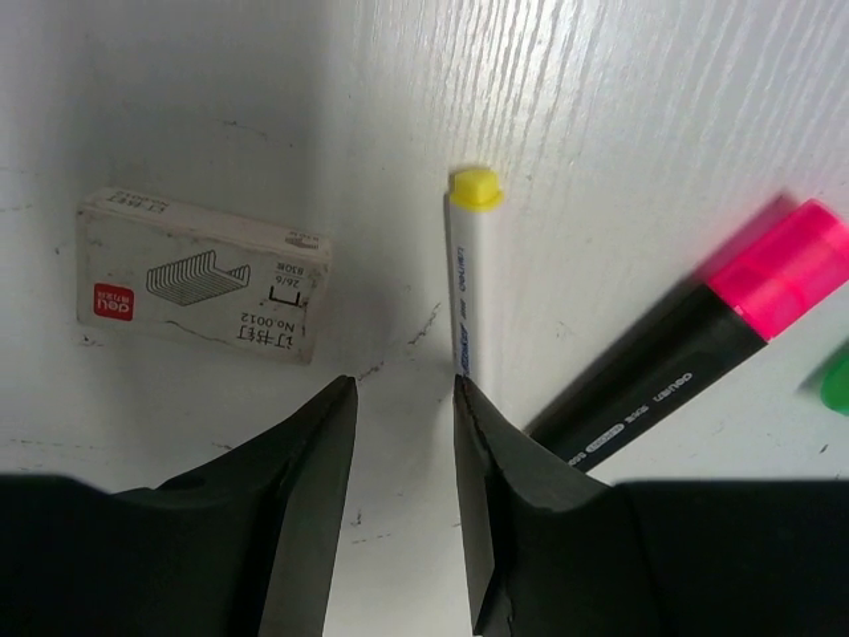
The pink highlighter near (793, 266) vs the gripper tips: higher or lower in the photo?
higher
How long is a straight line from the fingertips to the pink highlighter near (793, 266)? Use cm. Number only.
10.8
